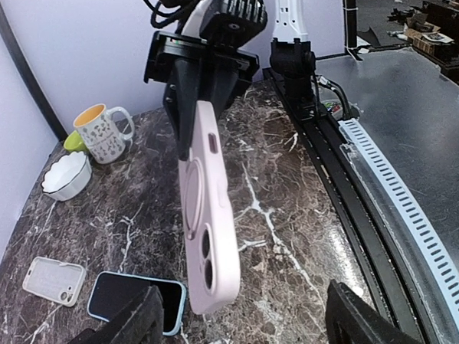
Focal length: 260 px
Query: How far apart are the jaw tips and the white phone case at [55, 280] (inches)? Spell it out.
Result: Seventeen inches.
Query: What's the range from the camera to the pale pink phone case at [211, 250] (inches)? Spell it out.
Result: Five inches.
